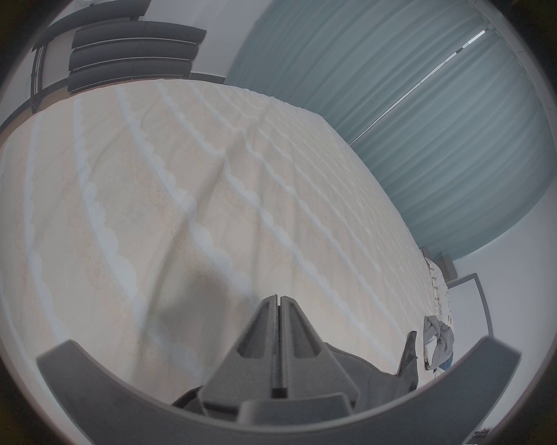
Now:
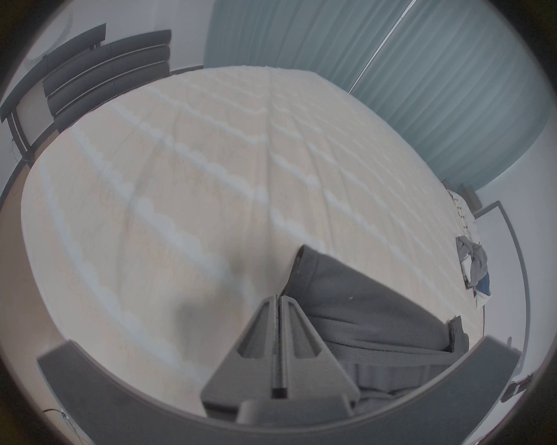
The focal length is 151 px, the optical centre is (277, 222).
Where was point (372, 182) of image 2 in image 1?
[338, 273]
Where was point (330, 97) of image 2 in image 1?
[327, 147]
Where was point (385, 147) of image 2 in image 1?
[370, 217]
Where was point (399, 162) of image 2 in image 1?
[381, 235]
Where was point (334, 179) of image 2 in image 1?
[279, 276]
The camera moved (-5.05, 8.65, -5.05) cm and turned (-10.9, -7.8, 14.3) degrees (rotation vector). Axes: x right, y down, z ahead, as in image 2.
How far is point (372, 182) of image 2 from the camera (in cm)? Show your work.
Same point in image 1: (338, 273)
Lens distortion: too large to triangulate
Depth by eye ≈ 25.6 cm
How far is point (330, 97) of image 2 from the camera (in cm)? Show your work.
Same point in image 1: (327, 147)
Lens distortion: too large to triangulate
Depth by eye ≈ 48.1 cm
